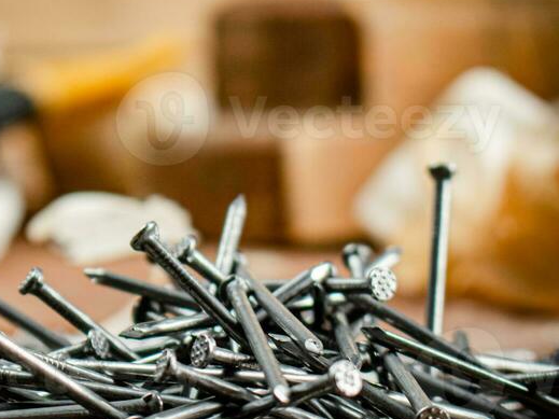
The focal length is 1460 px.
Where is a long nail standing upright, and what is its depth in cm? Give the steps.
Location: (439, 246)
Opposite edges: (435, 332), (444, 164)
Size in pixels = sqrt((444 - 435)^2 + (332 - 164)^2) = 168 px
True size: about 5.5 cm
Depth = focal length * true size / size in pixels = 1460 * 5.5 / 168 = 47.8 cm
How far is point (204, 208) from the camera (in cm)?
70.7
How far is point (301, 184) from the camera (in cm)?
68.4
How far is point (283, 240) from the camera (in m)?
0.693
